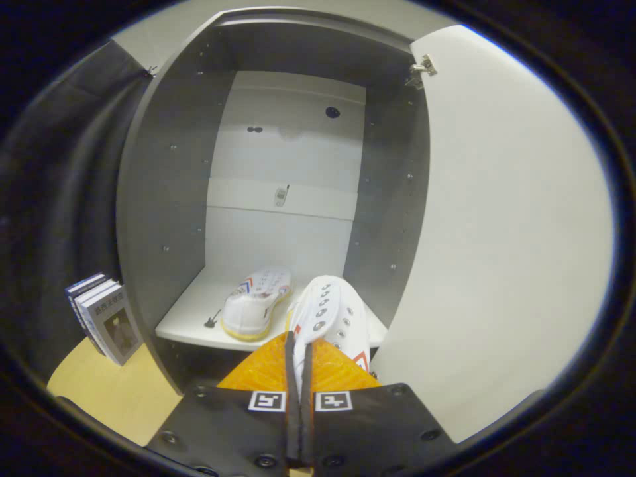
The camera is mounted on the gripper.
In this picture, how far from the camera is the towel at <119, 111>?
I can't spot any towel.

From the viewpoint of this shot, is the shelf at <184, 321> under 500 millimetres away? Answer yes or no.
Yes.

